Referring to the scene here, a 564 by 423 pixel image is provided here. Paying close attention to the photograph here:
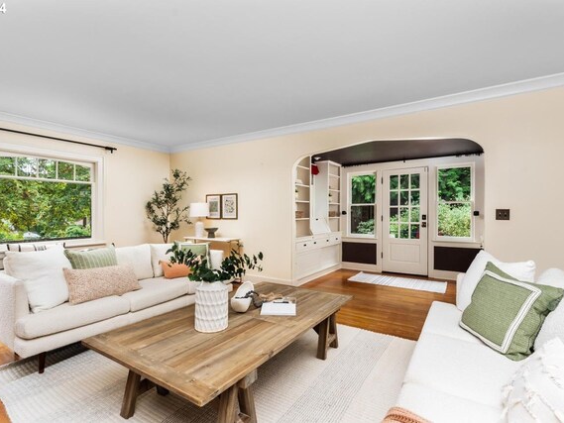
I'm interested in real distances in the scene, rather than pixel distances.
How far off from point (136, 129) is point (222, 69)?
2611 mm

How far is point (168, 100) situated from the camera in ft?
11.6

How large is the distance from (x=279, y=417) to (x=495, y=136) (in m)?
3.45

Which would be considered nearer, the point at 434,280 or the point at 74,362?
the point at 74,362

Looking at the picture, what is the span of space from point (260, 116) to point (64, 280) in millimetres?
2959

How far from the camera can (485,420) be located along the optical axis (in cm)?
114

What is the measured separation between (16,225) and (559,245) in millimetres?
6587

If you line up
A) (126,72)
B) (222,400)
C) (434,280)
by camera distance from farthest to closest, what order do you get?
(434,280), (126,72), (222,400)

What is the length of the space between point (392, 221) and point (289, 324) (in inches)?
181

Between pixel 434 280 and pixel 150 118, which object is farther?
pixel 434 280

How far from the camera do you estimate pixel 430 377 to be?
4.69 ft

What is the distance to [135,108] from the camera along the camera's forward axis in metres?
3.77

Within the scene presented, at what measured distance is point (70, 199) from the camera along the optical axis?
4.71 metres

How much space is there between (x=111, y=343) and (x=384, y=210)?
17.7ft

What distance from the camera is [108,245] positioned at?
16.4 feet

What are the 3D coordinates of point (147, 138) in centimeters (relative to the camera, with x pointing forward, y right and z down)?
(528, -240, -131)

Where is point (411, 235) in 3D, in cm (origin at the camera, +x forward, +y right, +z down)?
(584, 252, 46)

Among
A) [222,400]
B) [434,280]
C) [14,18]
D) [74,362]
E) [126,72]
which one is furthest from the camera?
[434,280]

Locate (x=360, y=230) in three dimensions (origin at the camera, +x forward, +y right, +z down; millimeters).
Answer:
(6421, 1676, 405)

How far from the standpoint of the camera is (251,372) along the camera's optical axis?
5.13 ft

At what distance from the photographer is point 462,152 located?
524 centimetres

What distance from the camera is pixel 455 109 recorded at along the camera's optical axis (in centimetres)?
349

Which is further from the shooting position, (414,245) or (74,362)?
(414,245)
